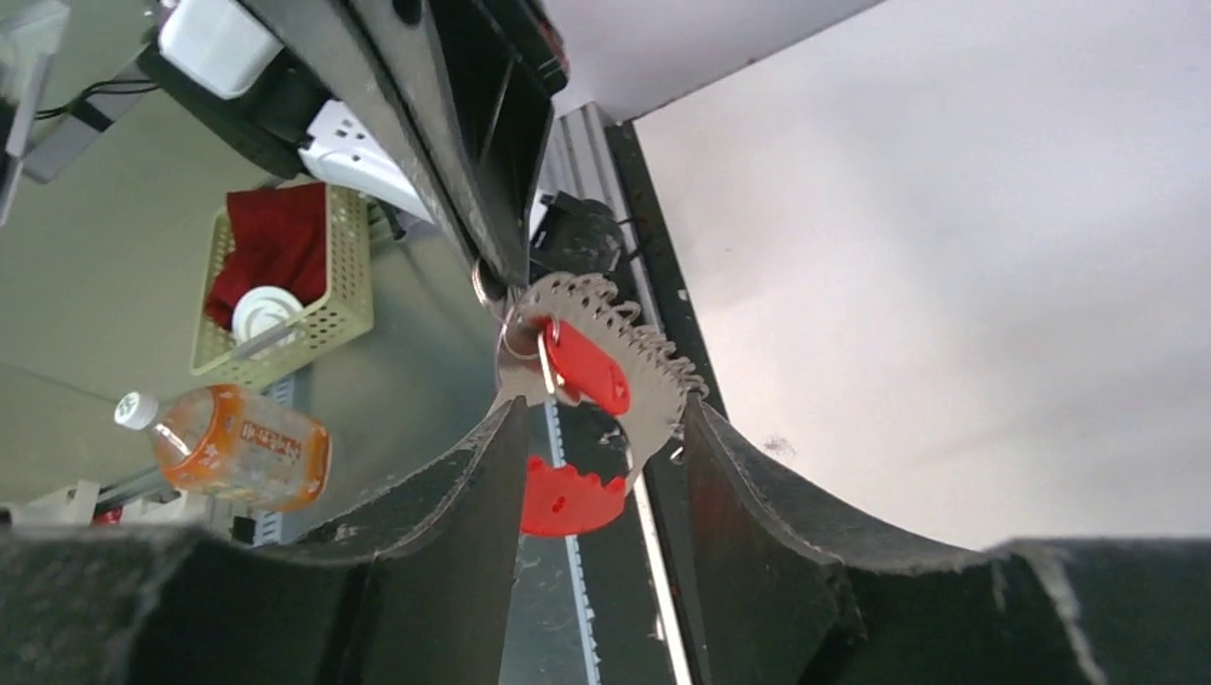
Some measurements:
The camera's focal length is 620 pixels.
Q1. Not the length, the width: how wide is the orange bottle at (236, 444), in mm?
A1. 104 mm

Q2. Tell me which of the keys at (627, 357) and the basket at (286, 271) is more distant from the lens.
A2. the basket

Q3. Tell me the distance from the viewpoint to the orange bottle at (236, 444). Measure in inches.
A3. 22.3 in

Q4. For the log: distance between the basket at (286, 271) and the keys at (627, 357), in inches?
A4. 28.0 in

